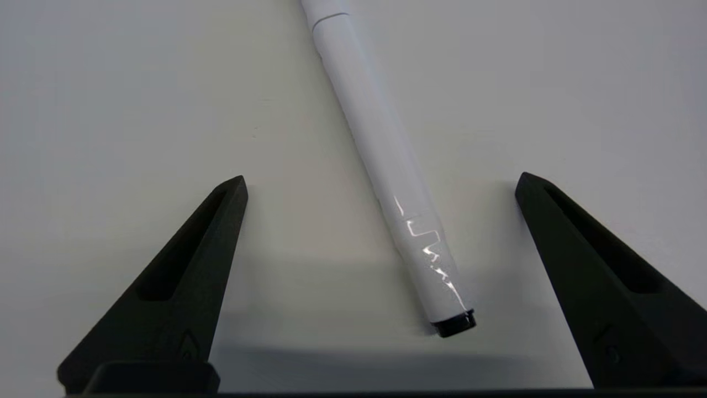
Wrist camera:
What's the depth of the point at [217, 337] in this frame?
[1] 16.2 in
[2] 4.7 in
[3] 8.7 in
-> 2
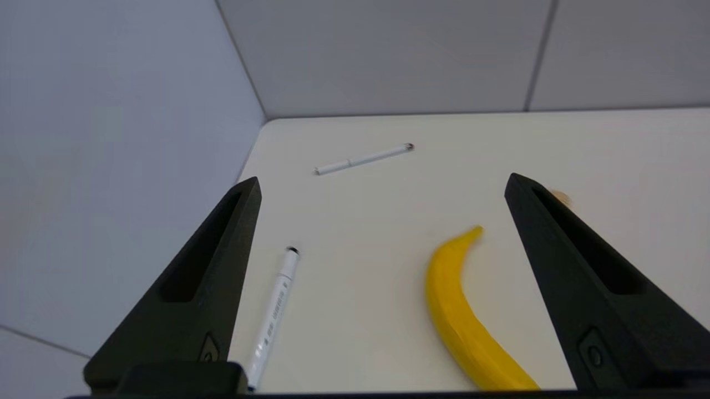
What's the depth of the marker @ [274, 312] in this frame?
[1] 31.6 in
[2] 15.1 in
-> 2
